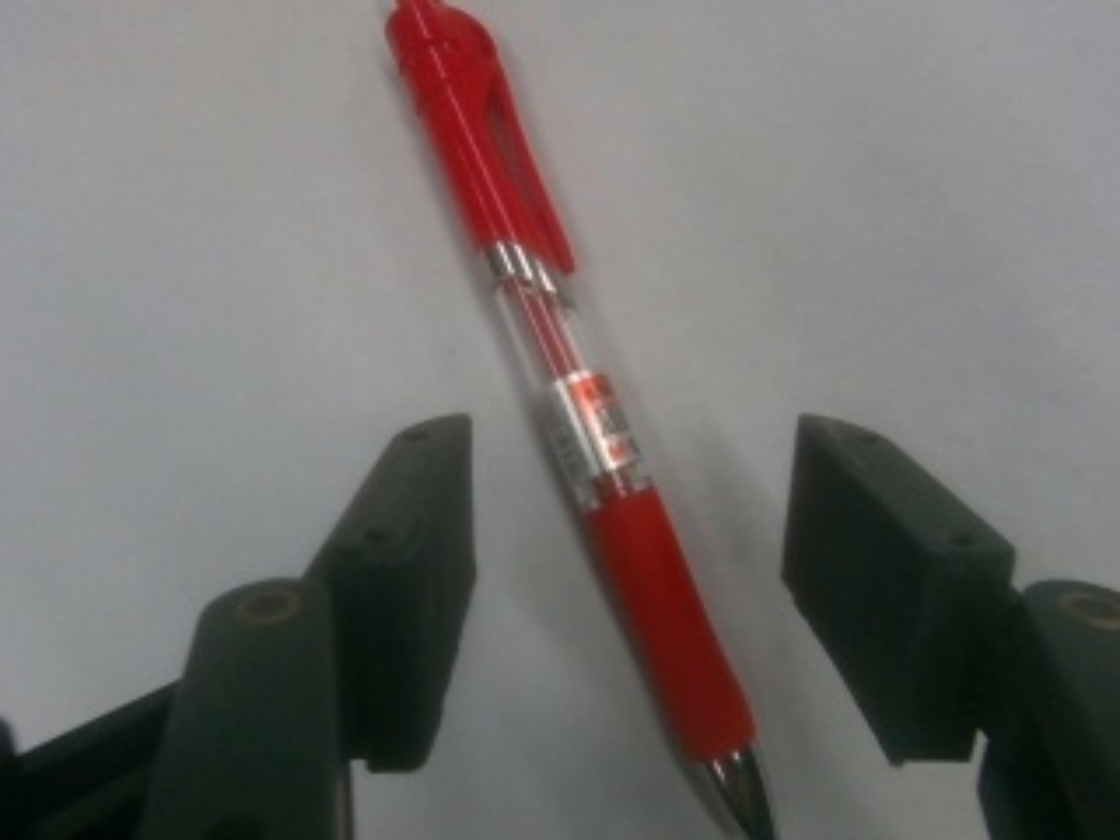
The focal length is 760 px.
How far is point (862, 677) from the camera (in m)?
0.079
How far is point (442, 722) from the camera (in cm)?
11.5
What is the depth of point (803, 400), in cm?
12.3
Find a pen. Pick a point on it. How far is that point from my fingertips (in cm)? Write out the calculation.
Where the fingertips would meet: pixel (622, 464), depth ≈ 11.2 cm
Pen: pixel (442, 43), depth ≈ 12.1 cm
Forward = object depth - fingertip depth = 12.1 - 11.2 = 0.9 cm
Right of the fingertips ≈ -2.8 cm
Down from the fingertips ≈ -6.7 cm
Straight-line distance = √(forward² + right² + down²) = √(0.9² + (-2.8)² + (-6.7)²) = 7.3 cm
